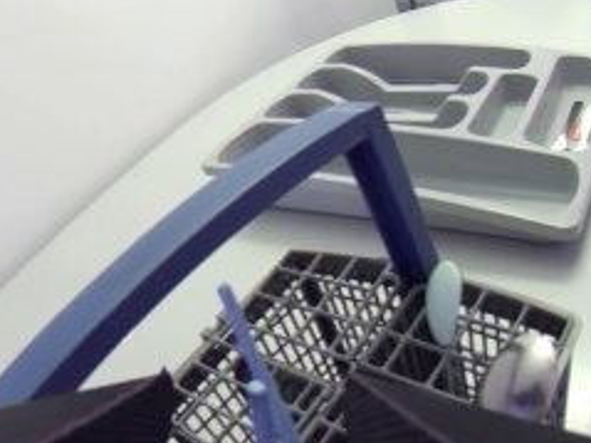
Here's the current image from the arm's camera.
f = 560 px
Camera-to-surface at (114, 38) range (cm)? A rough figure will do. 74 cm.
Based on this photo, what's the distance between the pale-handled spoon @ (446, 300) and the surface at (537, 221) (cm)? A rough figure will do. 20 cm.
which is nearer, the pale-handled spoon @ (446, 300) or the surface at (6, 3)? The pale-handled spoon @ (446, 300).
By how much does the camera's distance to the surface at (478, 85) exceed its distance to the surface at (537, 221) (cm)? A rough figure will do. 18 cm.
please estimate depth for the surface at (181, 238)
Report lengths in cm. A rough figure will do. 13 cm.
